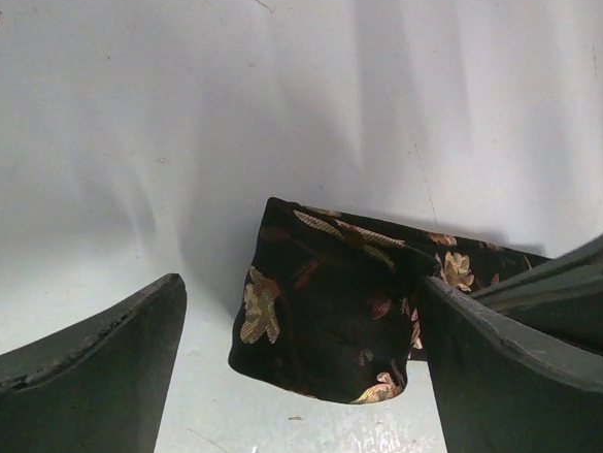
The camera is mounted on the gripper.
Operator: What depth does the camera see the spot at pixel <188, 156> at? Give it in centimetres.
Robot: 17.3 centimetres.
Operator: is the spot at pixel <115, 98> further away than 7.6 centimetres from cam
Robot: Yep.
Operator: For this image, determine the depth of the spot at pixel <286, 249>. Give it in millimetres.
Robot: 149 millimetres.
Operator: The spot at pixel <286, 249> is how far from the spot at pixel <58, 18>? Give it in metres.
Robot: 0.108 metres.
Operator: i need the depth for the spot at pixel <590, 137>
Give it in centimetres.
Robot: 33.6 centimetres.
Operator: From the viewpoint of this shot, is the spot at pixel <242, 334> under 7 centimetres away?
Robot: Nope.
